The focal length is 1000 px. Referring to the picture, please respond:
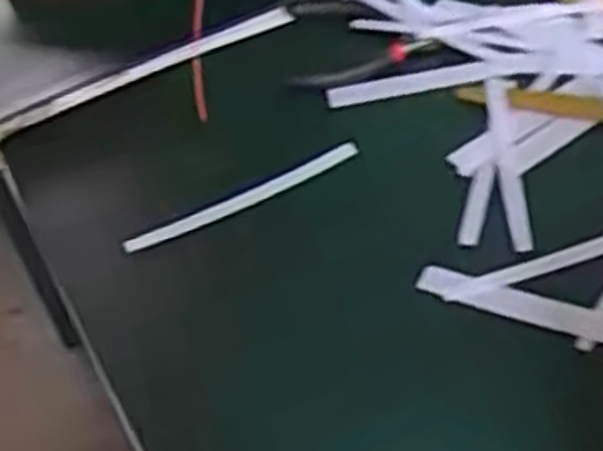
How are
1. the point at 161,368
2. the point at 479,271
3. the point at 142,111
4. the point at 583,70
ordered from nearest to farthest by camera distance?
the point at 479,271
the point at 583,70
the point at 142,111
the point at 161,368

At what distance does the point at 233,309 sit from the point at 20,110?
154mm

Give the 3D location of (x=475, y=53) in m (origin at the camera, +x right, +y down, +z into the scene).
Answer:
(0.090, -0.089, 0.510)

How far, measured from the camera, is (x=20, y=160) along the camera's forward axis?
1.704 feet

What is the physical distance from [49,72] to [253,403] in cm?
22.6

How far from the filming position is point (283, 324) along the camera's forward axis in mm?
584

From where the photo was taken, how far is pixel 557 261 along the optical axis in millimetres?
403

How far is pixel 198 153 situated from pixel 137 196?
0.036 meters

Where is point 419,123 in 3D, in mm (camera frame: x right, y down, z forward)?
(59, -51, 498)

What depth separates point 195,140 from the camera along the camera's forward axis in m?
0.514

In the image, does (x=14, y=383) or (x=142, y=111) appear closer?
(x=142, y=111)

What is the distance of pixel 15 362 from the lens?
1.523 metres

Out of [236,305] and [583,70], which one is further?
[236,305]

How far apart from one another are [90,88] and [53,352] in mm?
1027

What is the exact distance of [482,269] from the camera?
406mm

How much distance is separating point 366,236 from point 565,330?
18.8 centimetres

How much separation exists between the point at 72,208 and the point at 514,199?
0.709ft

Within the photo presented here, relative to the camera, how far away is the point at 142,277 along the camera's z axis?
1.796ft

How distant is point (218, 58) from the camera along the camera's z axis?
0.546 m

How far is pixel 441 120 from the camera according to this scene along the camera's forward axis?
49.9 cm

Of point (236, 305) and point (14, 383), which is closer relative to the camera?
point (236, 305)

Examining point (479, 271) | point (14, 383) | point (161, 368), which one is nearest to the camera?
point (479, 271)

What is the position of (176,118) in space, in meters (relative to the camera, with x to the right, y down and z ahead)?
(-0.063, -0.055, 0.524)
